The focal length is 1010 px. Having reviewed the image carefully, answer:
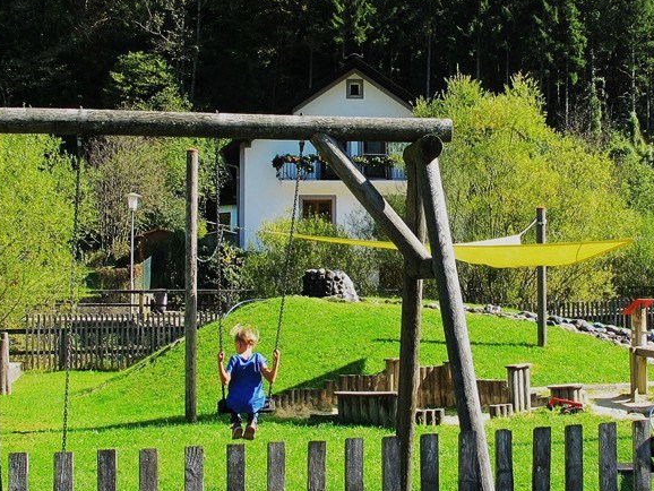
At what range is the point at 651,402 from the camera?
44.1ft

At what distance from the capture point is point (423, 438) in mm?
3077

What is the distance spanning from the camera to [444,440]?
1011 centimetres

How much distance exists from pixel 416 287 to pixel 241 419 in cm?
428

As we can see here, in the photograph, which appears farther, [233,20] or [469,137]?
[233,20]

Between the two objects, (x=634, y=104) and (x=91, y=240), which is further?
(x=634, y=104)

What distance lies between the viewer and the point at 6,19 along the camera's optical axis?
2315 inches

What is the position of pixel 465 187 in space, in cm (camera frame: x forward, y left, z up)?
(2922, -407, 171)

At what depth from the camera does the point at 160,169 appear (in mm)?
43064

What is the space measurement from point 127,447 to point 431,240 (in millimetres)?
5291

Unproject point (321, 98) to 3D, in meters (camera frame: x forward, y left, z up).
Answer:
(46.90, 0.20, 6.83)

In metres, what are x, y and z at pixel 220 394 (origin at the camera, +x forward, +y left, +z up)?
(14.57, 1.50, -2.11)

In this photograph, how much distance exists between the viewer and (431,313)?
20.1 meters

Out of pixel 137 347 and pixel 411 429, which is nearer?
pixel 411 429

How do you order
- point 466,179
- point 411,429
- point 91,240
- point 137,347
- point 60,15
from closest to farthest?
point 411,429 < point 137,347 < point 466,179 < point 91,240 < point 60,15

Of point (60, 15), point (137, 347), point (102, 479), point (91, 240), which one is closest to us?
point (102, 479)

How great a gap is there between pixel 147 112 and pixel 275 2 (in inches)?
2104

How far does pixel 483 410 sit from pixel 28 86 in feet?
159

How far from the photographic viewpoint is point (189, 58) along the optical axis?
5614cm

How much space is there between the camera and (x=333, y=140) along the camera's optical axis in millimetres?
6550

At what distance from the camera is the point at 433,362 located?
15.9 m

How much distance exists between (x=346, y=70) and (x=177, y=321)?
24.9m

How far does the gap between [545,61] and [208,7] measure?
1964 centimetres
